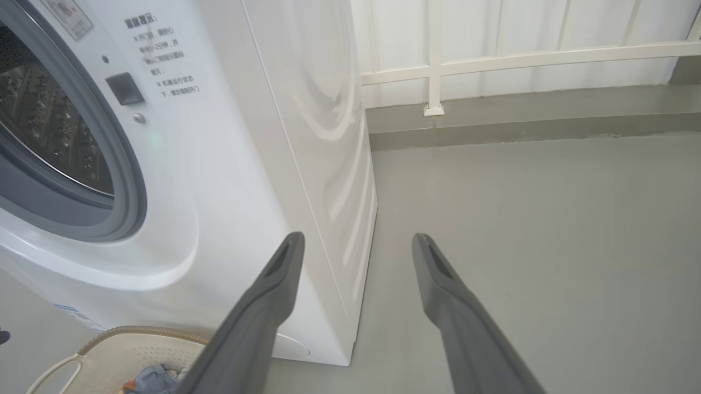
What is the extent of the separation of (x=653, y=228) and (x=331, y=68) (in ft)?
2.38

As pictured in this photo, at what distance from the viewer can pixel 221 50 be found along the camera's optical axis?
0.17 meters

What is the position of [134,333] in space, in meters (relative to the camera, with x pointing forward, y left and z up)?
(0.421, 0.354, -0.222)

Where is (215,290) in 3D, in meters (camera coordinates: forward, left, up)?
(0.334, 0.169, -0.118)

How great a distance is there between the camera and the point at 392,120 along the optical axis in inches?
43.58

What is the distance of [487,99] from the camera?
1107 mm

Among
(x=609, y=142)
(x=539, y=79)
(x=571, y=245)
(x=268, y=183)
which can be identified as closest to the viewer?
(x=268, y=183)

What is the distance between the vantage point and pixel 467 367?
0.06 m

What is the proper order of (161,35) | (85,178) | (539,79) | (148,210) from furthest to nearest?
(539,79), (85,178), (148,210), (161,35)

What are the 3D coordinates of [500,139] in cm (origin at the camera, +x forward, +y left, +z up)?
(95.1, -51.8, 19.8)

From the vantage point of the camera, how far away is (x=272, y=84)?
0.740 ft

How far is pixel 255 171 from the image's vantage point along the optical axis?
210 mm

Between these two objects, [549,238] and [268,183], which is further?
[549,238]

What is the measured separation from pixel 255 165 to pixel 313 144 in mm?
112

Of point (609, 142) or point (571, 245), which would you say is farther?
point (609, 142)

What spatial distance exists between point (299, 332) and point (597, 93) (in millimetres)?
1251

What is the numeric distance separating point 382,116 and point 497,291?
2.758 ft

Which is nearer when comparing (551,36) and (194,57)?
(194,57)

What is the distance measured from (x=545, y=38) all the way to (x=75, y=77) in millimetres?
1174

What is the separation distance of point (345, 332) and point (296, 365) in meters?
0.13

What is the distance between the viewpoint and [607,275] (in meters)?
0.48

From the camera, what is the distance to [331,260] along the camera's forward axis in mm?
353

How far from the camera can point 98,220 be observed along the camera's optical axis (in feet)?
1.11
